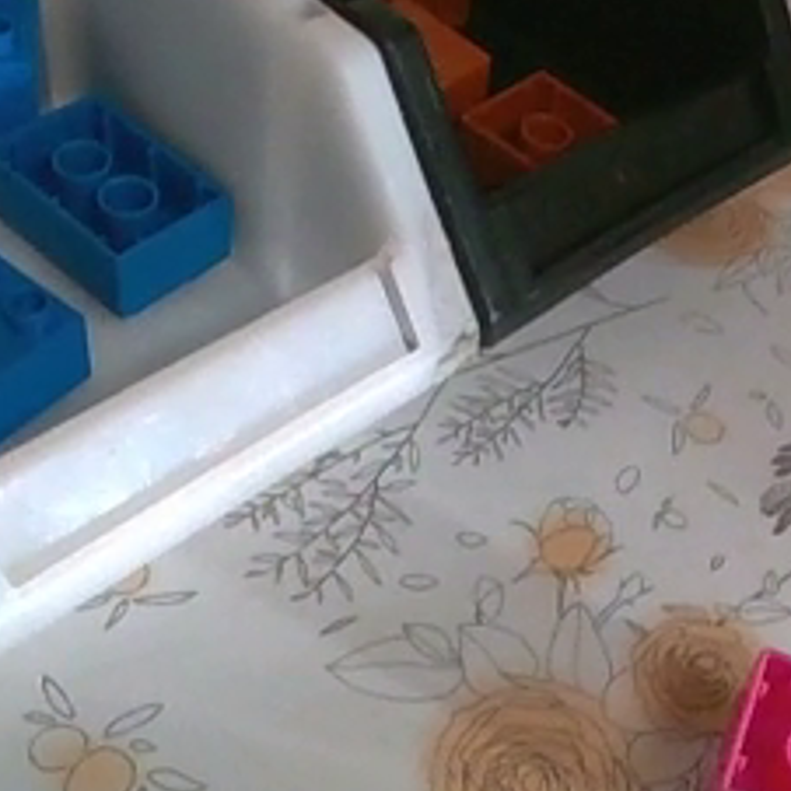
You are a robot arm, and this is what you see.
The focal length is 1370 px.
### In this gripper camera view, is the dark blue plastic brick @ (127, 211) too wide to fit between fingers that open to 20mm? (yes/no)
yes

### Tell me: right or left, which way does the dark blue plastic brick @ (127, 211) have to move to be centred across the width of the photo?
right

